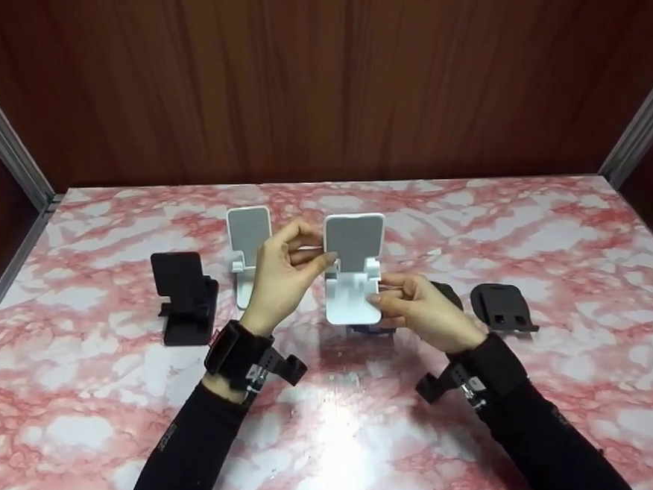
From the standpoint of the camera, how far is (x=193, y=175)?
809 mm

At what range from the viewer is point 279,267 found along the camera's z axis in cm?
41.9

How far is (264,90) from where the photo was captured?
689 millimetres

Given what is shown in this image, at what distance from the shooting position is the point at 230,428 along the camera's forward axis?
0.41 m

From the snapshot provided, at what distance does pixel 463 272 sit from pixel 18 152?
0.84 metres

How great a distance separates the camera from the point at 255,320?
40.3 centimetres

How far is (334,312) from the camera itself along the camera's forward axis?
0.48 metres

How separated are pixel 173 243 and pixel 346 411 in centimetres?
41.5

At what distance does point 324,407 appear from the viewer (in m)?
0.51

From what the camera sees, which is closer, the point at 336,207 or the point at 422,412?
the point at 422,412

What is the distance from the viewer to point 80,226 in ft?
2.33

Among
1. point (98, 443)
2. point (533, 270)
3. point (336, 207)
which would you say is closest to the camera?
point (98, 443)

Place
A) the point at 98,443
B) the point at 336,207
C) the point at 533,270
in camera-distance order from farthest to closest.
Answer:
the point at 336,207, the point at 533,270, the point at 98,443

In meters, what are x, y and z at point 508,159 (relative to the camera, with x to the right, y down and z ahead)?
(0.370, -0.176, 0.842)

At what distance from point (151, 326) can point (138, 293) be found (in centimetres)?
7.4

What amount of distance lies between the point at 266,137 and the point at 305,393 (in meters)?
0.48

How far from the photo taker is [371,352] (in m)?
0.56

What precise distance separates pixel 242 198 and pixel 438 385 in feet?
1.64

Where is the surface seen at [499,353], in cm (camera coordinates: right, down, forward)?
(18.1, 11.4, 43.0)

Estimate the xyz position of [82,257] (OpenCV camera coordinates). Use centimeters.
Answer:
(-43.4, 2.3, 66.2)

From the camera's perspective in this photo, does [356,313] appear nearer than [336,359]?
Yes

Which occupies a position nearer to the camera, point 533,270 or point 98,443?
point 98,443

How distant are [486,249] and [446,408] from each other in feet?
0.99
